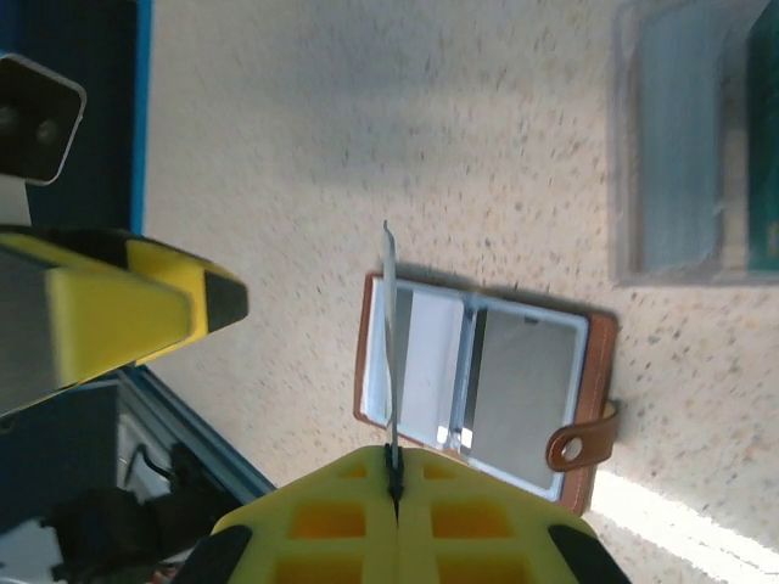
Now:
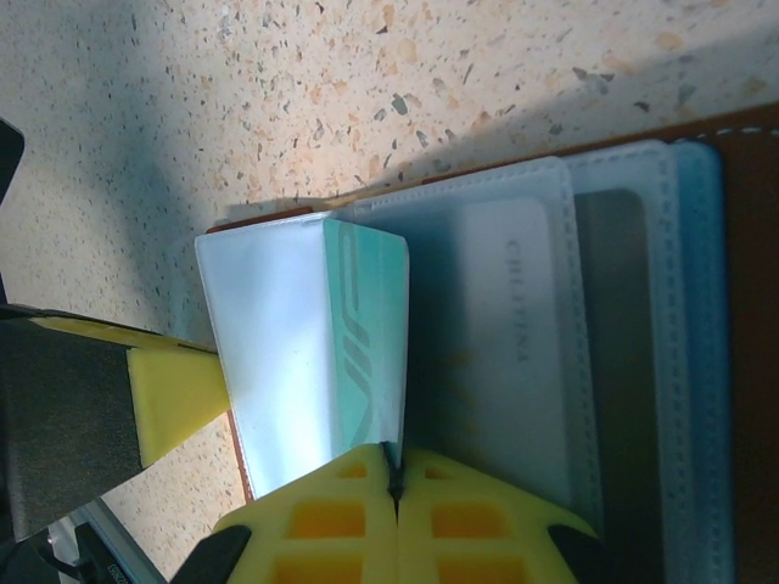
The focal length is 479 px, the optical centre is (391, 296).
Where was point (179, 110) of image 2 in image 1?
[367, 205]
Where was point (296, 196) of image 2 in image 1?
[430, 264]
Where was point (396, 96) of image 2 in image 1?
[486, 240]
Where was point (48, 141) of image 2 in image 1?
[242, 184]
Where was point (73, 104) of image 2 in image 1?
[278, 172]
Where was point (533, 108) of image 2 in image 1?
[535, 260]
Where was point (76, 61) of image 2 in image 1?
[290, 153]
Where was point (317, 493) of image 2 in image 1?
on the gripper
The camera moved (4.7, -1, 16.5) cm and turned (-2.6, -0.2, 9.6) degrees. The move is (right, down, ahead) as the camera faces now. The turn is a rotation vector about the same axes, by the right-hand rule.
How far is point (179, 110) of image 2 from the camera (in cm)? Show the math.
In image 1: (367, 205)
Lens distortion: small
With the camera's turn undone = (367, 205) rotated by (2.6, 0.2, -9.6) degrees = (352, 188)
Disparity in x = 352 − 179 = 173 px
Pixels from centre = 352 − 391 = -39 px
Depth = (focal length × move right − pixels from centre × move ahead) / disparity = (479 × 4.7 − (-39) × 16.5) / 173 = (2251.3 − (-643.5)) / 173 = 2894.8 / 173 = 16.7 cm
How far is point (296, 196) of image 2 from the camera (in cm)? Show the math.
In image 1: (430, 264)
Lens distortion: small
With the camera's turn undone = (430, 264) rotated by (2.6, 0.2, -9.6) degrees = (424, 236)
Disparity in x = 424 − 296 = 128 px
Pixels from centre = 424 − 391 = 33 px
Depth = (focal length × move right − pixels from centre × move ahead) / disparity = (479 × 4.7 − 33 × 16.5) / 128 = (2251.3 − 544.5) / 128 = 1706.8 / 128 = 13.3 cm
